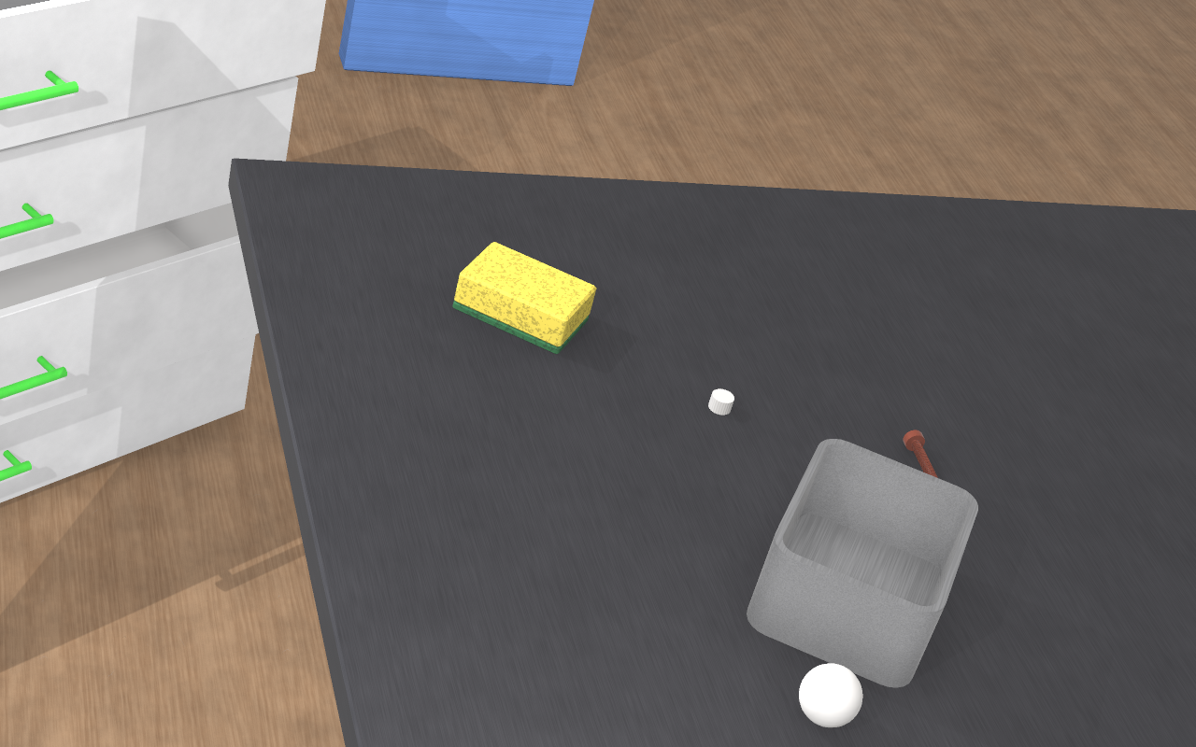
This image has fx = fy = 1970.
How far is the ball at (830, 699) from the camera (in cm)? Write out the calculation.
True size ~ 3.9 cm
Edge pixels: (830, 663), (830, 726)
Apparent size = 726 - 663 = 63 px
Distance from the camera = focal length * true size / apparent size = 1970 * 3.9 / 63 = 122.0 cm
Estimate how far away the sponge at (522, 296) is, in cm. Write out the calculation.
True size ~ 10.1 cm
Edge pixels: (463, 270), (584, 324)
Apparent size = sqrt((584 - 463)**2 + (324 - 270)**2) = 133 px
Distance from the camera = focal length * true size / apparent size = 1970 * 10.1 / 133 = 149.6 cm
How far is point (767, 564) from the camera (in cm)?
127.9
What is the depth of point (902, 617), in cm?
125.2
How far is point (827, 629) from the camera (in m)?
1.28
